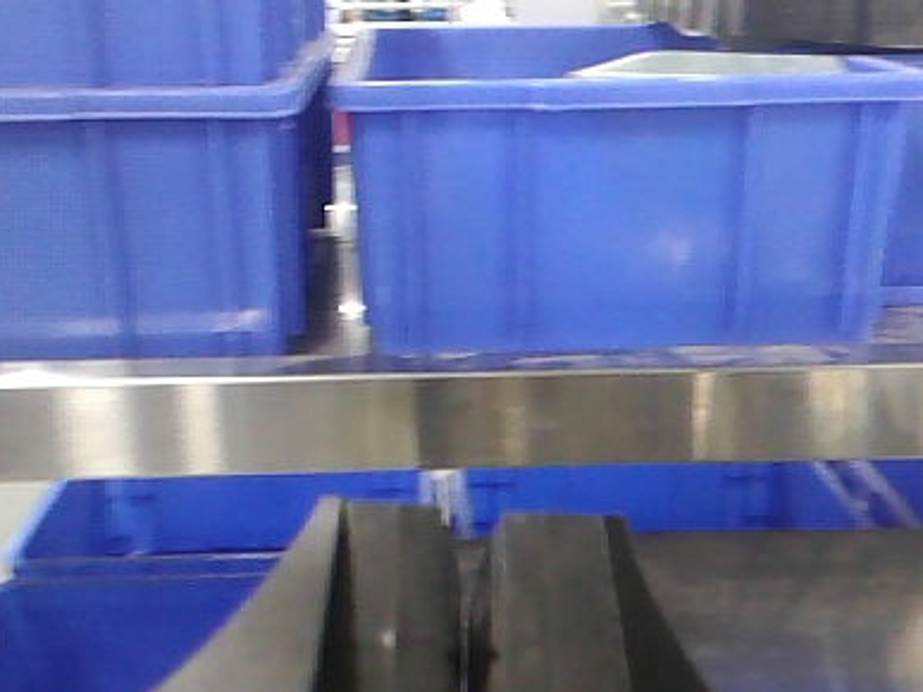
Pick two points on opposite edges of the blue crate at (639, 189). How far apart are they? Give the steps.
Actual size ≈ 30.4 cm
Edges: (358, 189), (893, 189)
Apparent size = 893 − 358 = 535 px
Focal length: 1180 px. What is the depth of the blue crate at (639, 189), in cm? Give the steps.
Depth = focal length × actual size / apparent size = 1180 × 30.4 / 535 = 67.1 cm
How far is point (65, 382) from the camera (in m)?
0.69
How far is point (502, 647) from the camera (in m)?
0.10
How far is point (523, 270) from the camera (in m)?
0.68
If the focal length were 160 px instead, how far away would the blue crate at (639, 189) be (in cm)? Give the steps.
Depth = focal length × actual size / apparent size = 160 × 30.4 / 535 = 9.1 cm
